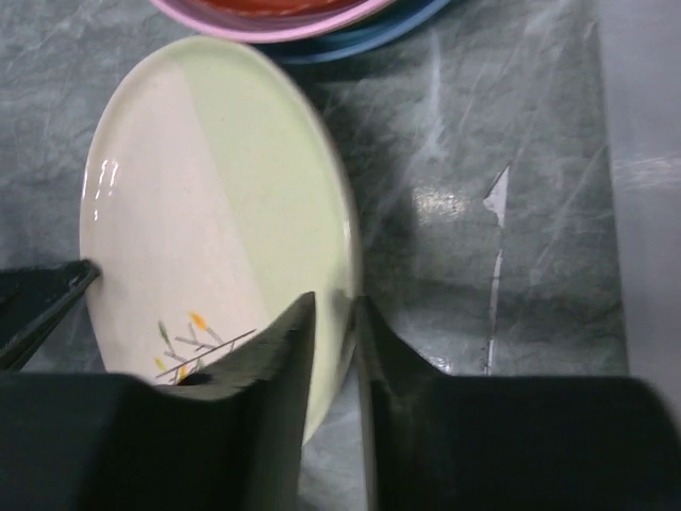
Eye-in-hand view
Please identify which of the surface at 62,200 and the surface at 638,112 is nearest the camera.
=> The surface at 638,112.
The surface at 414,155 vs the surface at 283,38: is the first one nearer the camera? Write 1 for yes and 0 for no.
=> 0
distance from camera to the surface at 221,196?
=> 21.6 cm.
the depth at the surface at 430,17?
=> 19.2 cm.
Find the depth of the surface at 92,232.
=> 26.0 cm.
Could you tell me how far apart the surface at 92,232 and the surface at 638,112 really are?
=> 29.7 cm.
